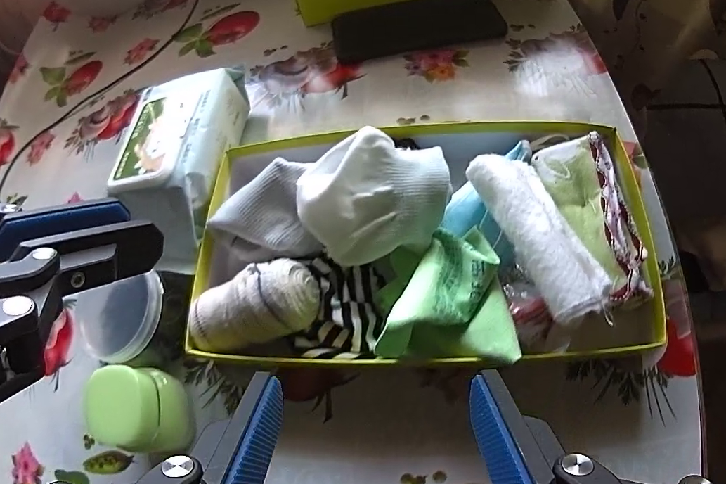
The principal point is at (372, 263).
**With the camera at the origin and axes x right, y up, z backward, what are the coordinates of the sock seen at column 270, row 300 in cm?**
(-5.4, -1.6, -22.4)

